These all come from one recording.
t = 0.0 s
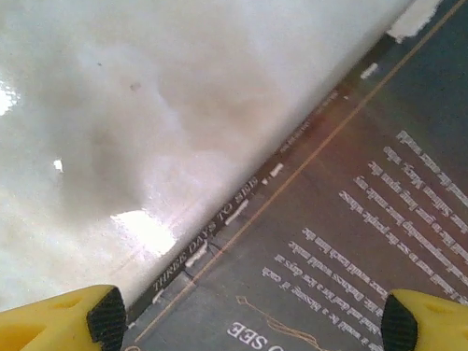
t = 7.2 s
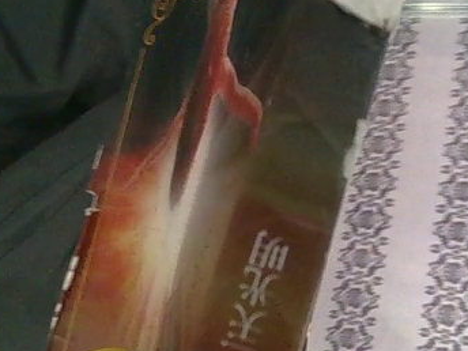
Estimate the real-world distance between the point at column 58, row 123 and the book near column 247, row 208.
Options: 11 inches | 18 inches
11 inches

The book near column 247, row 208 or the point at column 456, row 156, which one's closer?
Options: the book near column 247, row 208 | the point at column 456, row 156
the book near column 247, row 208

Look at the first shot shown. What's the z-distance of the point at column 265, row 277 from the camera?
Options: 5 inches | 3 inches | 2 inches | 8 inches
5 inches

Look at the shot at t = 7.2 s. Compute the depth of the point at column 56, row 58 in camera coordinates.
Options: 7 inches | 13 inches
13 inches

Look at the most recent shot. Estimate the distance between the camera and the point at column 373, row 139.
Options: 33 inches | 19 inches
33 inches

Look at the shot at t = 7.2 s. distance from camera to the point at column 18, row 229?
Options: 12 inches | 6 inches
12 inches

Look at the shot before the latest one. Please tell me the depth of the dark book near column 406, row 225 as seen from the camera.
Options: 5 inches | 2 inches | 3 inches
5 inches

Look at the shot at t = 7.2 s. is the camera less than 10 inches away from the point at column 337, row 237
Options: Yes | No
No

